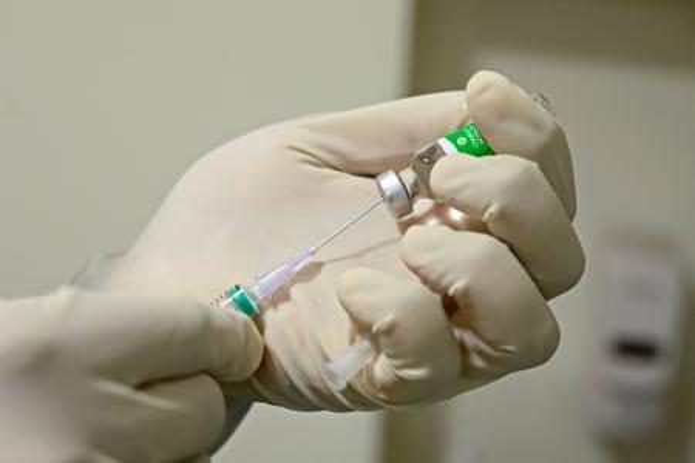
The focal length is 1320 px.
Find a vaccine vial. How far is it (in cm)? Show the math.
Location: (423, 167)
Edges: (383, 201), (479, 130)
Size in the image = √((479 - 383)² + (201 - 130)²) = 119 px
True size ≈ 3.3 cm
Distance from the camera = focal length × true size / size in the image = 1320 × 3.3 / 119 = 36.6 cm
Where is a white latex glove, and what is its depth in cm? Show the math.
Location: (386, 295)
Edges: (113, 272), (572, 235)
Size in the image = √((572 - 113)² + (272 - 235)²) = 460 px
True size ≈ 13.1 cm
Distance from the camera = focal length × true size / size in the image = 1320 × 13.1 / 460 = 37.6 cm
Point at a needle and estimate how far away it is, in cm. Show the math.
Location: (346, 226)
Edges: (312, 250), (382, 199)
Size in the image = √((382 - 312)² + (250 - 199)²) = 87 px
True size ≈ 2.6 cm
Distance from the camera = focal length × true size / size in the image = 1320 × 2.6 / 87 = 39.4 cm
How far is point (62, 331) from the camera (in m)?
0.331
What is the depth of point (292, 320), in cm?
38.3
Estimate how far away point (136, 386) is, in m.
0.346
